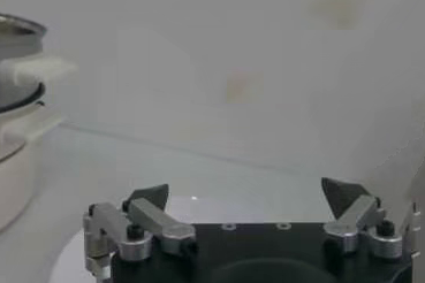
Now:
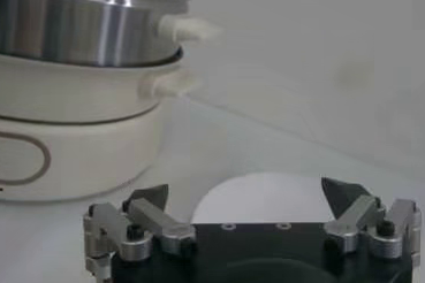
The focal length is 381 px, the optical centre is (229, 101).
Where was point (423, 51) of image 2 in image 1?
[295, 63]
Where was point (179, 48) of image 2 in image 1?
[39, 86]
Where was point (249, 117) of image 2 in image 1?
[145, 144]
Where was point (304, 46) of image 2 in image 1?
[188, 69]
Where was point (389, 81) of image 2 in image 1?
[271, 93]
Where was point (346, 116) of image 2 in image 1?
[237, 132]
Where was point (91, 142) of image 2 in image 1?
out of view
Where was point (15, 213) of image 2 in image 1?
out of view
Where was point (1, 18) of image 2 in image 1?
out of view
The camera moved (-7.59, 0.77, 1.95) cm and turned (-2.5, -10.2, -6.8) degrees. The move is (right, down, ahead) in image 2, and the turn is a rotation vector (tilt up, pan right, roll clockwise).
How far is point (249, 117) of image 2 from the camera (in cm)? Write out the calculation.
Match in image 1: (145, 144)
Lens distortion: small
Without the rotation = (145, 144) rotated by (2.5, 10.2, 6.8) degrees = (211, 120)
Shift in x = 211 - 249 = -38 px
Pixels from centre = 211 - 229 = -18 px
Depth = (focal length × move right - pixels from centre × move ahead) / shift = (381 × (-7.59) - (-18) × 1.95) / (-38) = (-2891.79 - (-35.1)) / (-38) = -2856.69 / (-38) = 75.2 cm
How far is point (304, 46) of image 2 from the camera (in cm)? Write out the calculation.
Match in image 1: (188, 69)
Lens distortion: small
Without the rotation = (188, 69) rotated by (2.5, 10.2, 6.8) degrees = (261, 52)
Shift in x = 261 - 304 = -43 px
Pixels from centre = 261 - 229 = 32 px
Depth = (focal length × move right - pixels from centre × move ahead) / shift = (381 × (-7.59) - 32 × 1.95) / (-43) = (-2891.79 - 62.4) / (-43) = -2954.19 / (-43) = 68.7 cm
